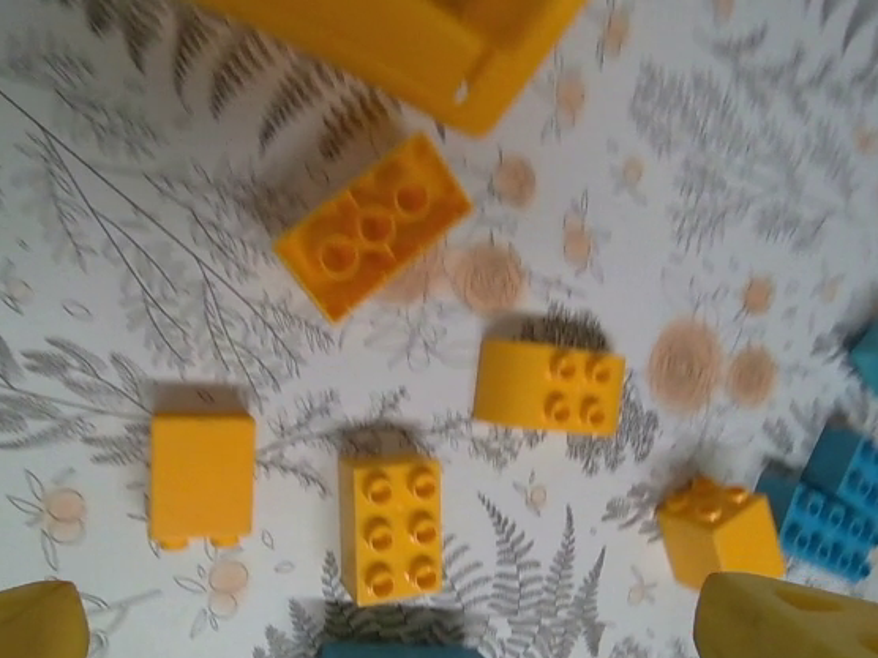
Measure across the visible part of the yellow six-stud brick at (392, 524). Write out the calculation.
Real size ≈ 5.0 cm
Endpoints: (390, 456), (395, 600)
Apparent size = √((395 − 390)² + (600 − 456)²) = 144 px
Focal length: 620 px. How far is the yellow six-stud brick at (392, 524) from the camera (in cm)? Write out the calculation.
Depth = focal length × real size ÷ apparent size = 620 × 5.0 ÷ 144 = 21.5 cm
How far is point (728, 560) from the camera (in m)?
0.249
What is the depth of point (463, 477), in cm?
24.0
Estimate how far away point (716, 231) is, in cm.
27.5
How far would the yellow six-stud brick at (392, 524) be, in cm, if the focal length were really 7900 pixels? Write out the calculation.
Depth = focal length × real size ÷ apparent size = 7900 × 5.0 ÷ 144 = 274.3 cm
